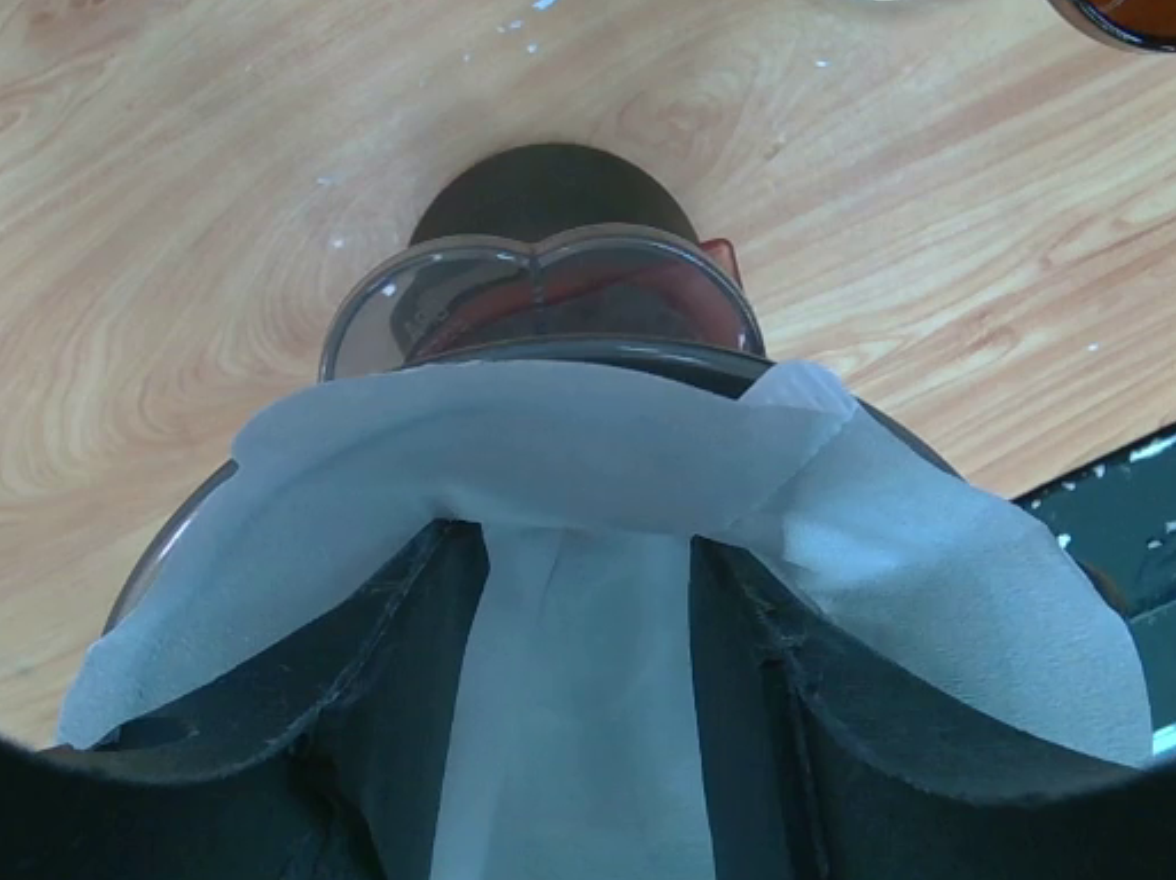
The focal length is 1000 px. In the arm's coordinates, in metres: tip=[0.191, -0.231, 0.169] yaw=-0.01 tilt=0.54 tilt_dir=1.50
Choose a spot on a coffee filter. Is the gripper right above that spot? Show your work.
Coffee filter: pixel (890, 539)
Spot straight below the gripper: (574, 539)
Gap right in the image ≈ 0.041 m
Gap up in the image ≈ 0.009 m
Image right, in the arm's axes = (cos(yaw), sin(yaw)) = (cos(-0.01), sin(-0.01)) = (1.000, -0.010)
Image up, in the arm's axes = (-sin(yaw), cos(yaw)) = (0.010, 1.000)
Move = gap right × image right + gap up × image up = 0.041 × (1.000, -0.010) + 0.009 × (0.010, 1.000) = (0.041, 0.009) m
Goal = tip + move = (0.191, -0.231) + (0.041, 0.009) = (0.232, -0.222) m
Distance to move = √(0.041² + 0.009²) = 0.042 m
Lined up (within 0.02 m)? 0.042 ≥ 0.02, so no
